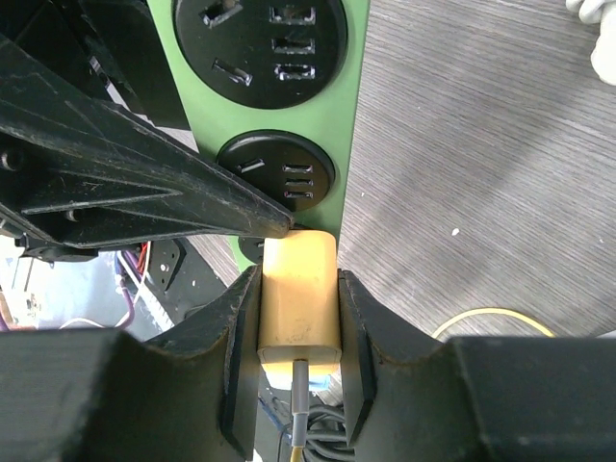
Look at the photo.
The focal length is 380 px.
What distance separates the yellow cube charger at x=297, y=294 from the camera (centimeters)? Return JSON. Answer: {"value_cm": 12.2}
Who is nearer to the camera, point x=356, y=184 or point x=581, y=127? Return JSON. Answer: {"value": "point x=581, y=127"}
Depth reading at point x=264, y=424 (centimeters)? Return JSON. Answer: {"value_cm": 37.1}
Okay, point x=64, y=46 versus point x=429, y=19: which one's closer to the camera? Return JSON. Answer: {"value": "point x=64, y=46"}
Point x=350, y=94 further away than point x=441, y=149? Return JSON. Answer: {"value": false}
